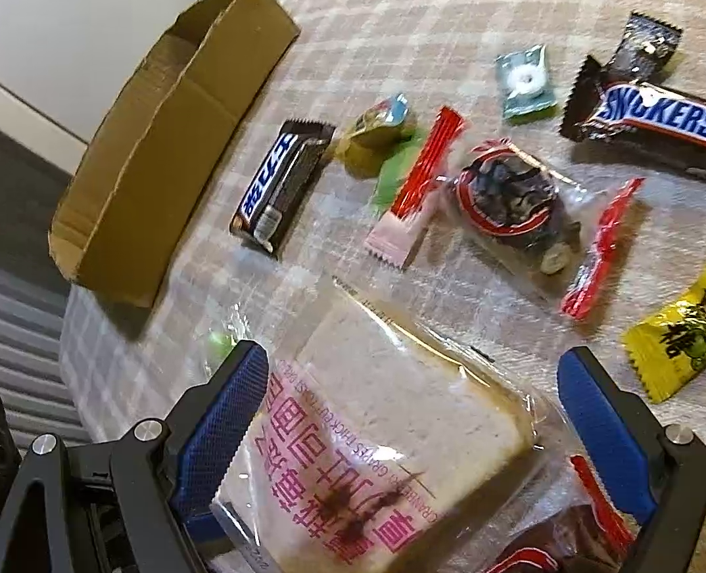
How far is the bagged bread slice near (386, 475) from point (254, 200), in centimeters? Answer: Best guess: 15.1 cm.
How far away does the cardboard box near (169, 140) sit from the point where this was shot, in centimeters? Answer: 23.3 cm, roughly.
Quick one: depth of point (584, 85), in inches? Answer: Around 5.1 in.
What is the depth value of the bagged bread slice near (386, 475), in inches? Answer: Looks like 4.4 in.
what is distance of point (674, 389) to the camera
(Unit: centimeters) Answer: 9.7 cm from the camera.
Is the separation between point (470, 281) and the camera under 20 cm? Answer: Yes.
